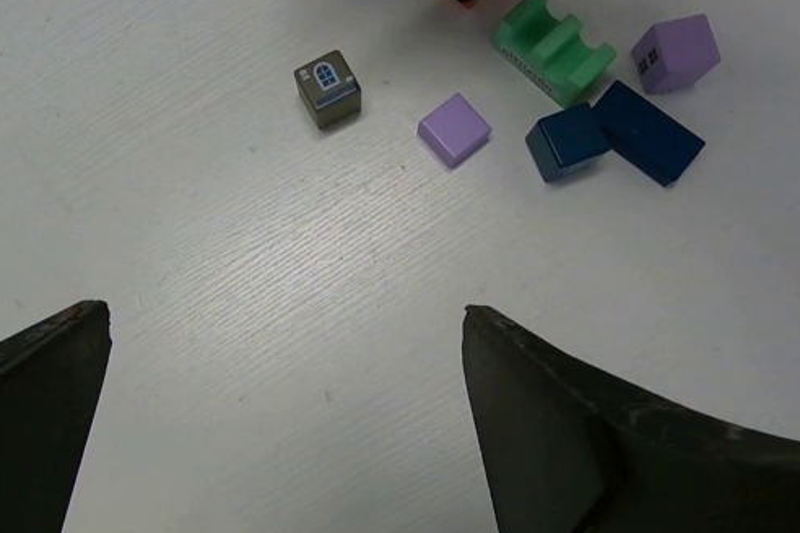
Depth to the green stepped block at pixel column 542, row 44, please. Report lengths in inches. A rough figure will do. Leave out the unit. 14
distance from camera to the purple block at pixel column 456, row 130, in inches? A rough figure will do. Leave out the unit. 14
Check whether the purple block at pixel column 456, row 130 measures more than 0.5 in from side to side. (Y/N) Y
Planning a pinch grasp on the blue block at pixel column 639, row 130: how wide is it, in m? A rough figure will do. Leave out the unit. 0.03
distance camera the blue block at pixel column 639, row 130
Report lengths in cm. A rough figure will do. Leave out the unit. 35
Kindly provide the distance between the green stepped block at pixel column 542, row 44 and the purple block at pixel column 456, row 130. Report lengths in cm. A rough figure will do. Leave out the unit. 7
